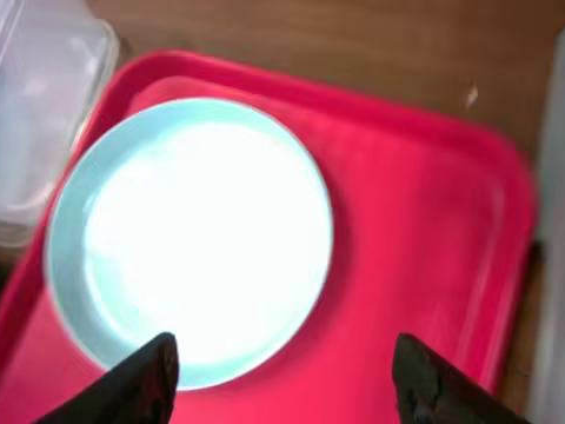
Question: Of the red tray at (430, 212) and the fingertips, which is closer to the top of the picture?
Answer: The red tray at (430, 212)

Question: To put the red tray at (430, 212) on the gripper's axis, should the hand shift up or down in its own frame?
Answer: Down

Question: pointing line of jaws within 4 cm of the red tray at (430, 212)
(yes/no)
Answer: No

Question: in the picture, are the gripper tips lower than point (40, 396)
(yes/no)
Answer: No

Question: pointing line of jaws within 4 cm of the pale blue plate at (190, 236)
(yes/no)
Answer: No

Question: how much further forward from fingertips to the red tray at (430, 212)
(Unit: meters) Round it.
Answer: 0.15 m

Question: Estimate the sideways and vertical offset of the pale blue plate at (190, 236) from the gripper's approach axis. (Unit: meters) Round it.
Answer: Left by 0.07 m and down by 0.05 m

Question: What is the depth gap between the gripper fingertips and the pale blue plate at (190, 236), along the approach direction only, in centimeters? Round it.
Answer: 16 cm

